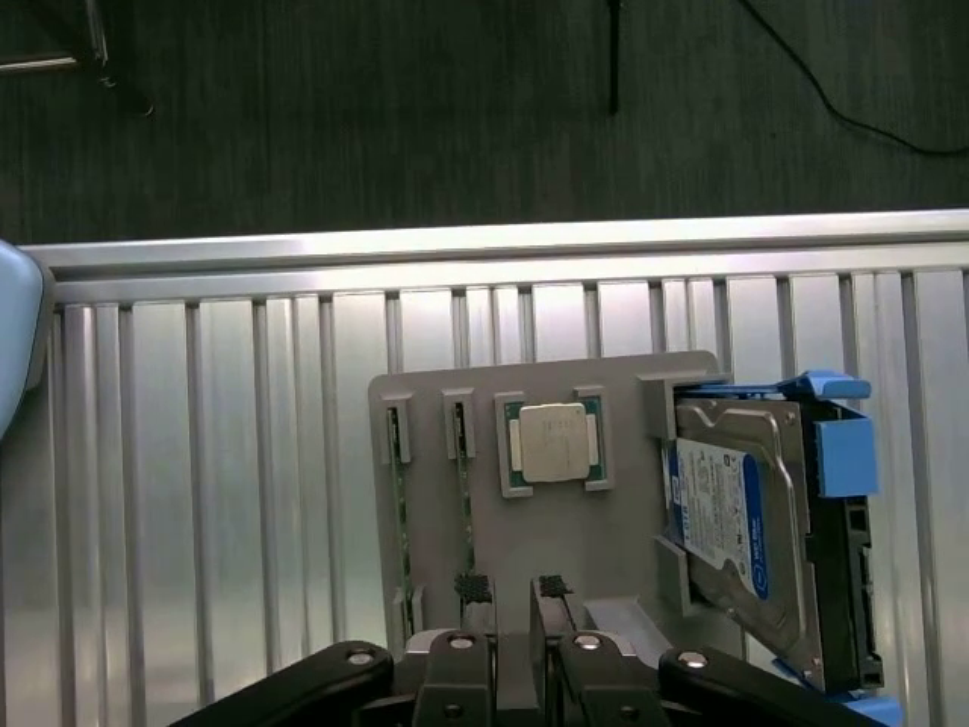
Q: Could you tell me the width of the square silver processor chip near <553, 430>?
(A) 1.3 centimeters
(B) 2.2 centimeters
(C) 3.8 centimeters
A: (C)
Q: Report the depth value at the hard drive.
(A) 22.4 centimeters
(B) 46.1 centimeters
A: (A)
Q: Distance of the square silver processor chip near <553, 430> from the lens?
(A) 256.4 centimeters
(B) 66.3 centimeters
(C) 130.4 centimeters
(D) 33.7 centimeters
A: (D)
